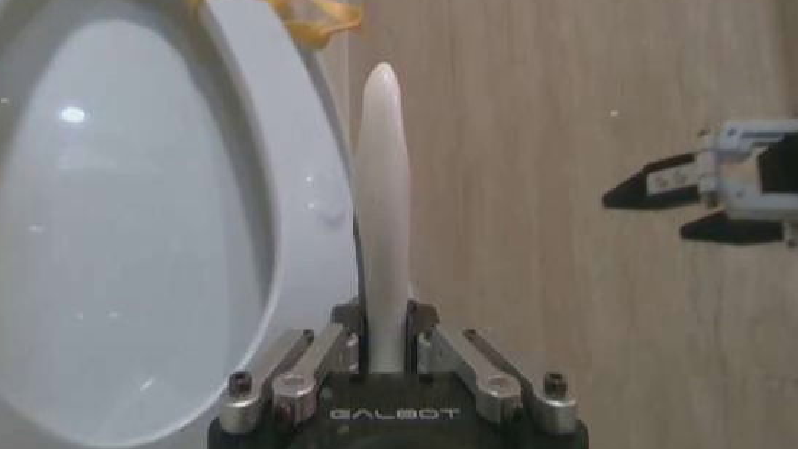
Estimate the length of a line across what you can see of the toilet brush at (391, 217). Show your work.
True size ≈ 1.9 cm
Edges: (357, 218), (411, 217)
Size in the image = √((411 - 357)² + (218 - 217)²) = 54 px
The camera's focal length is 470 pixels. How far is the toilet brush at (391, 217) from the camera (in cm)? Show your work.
Depth = focal length · true size / size in the image = 470 · 1.9 / 54 = 16.5 cm
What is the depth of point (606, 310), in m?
0.54
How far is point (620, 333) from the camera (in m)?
0.53
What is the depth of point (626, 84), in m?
0.56
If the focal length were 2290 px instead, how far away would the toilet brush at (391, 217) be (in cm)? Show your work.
Depth = focal length · true size / size in the image = 2290 · 1.9 / 54 = 80.6 cm
